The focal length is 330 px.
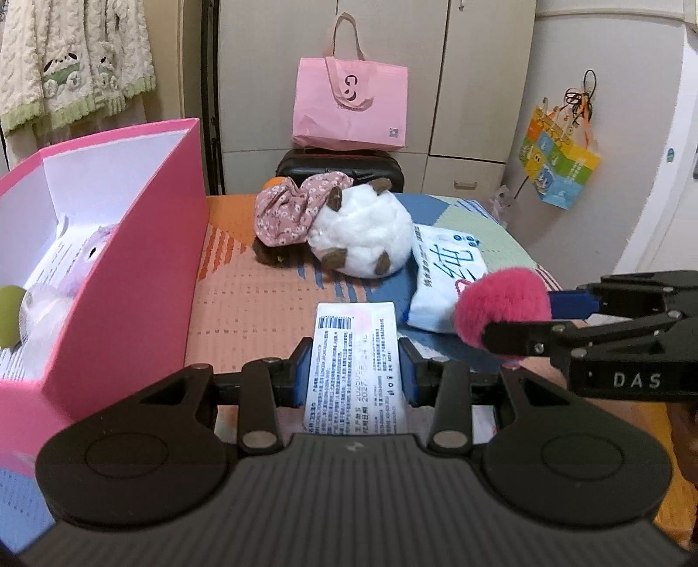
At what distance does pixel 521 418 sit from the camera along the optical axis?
0.062 m

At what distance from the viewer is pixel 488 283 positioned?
0.566 ft

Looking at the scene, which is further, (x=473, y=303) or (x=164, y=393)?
(x=473, y=303)

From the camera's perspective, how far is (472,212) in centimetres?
38.7

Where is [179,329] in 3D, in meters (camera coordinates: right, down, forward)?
(-0.105, 0.036, 0.175)

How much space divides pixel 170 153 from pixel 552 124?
0.909 meters

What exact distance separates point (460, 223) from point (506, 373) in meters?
0.296

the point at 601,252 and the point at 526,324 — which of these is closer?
the point at 526,324

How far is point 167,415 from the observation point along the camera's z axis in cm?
6.1

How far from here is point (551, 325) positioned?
0.122 m

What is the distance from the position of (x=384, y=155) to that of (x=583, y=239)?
0.629 metres

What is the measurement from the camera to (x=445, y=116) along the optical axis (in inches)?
37.97

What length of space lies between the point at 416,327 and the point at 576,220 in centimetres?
82.0

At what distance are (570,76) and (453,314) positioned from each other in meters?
1.000

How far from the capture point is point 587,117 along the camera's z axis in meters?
0.635

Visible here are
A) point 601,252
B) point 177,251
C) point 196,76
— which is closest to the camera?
point 177,251

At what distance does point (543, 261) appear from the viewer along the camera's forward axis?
934 mm

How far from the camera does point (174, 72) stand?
2.676 feet

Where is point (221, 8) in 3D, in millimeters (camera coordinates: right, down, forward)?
(-376, -746, 649)

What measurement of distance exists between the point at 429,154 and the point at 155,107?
0.982 meters

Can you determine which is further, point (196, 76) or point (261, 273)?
point (196, 76)

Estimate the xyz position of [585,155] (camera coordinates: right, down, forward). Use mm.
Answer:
(588, -289, 629)

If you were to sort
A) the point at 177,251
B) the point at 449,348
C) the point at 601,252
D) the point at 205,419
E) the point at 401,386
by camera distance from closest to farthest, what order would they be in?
the point at 205,419 < the point at 401,386 < the point at 177,251 < the point at 449,348 < the point at 601,252
